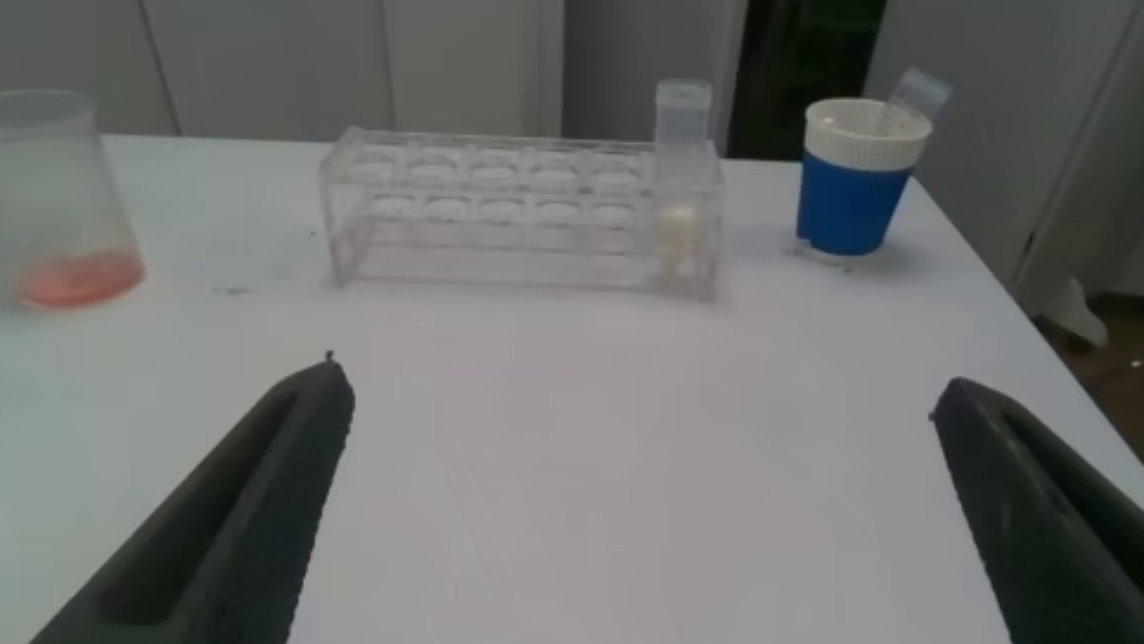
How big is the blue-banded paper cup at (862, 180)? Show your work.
True size: about 10.2 cm
Opposite edges: (857, 253), (869, 100)
Apparent size = sqrt((869 - 857)^2 + (253 - 100)^2) = 153 px
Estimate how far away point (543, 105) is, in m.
1.090
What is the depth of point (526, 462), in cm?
36.2
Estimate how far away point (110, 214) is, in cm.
44.9
